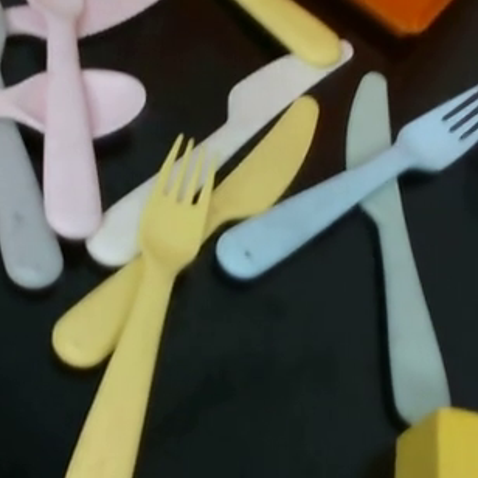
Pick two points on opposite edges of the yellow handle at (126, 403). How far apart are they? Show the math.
Actual size ≈ 1.9 cm
Edges: (96, 394), (147, 409)
Size in pixels = √((147 - 96)² + (409 - 394)²) = 53 px
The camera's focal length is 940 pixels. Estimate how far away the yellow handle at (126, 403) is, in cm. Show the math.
Distance from the camera = focal length × actual size / size in pixels = 940 × 1.9 / 53 = 33.7 cm
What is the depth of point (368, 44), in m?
0.44
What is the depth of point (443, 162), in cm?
41.2
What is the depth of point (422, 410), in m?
0.36
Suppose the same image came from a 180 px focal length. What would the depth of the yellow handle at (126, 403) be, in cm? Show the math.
Distance from the camera = focal length × actual size / size in pixels = 180 × 1.9 / 53 = 6.5 cm
